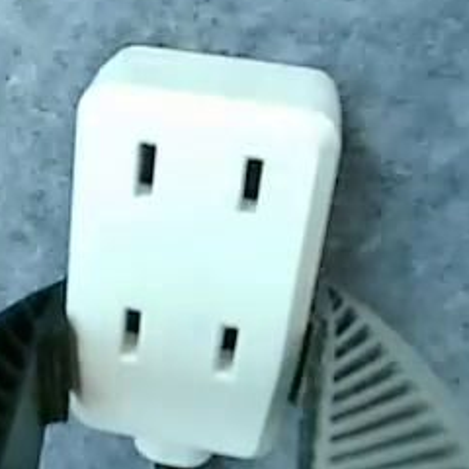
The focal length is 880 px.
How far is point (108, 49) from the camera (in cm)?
10.6
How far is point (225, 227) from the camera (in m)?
0.095
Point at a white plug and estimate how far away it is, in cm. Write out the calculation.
Pixel: (206, 155)
Edges: (70, 245), (315, 275)
Size in pixels = √((315 − 70)² + (275 − 245)²) = 247 px
Physical size ≈ 2.8 cm
Depth = focal length × physical size ÷ size in pixels = 880 × 2.8 ÷ 247 = 10.0 cm
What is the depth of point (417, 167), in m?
0.107
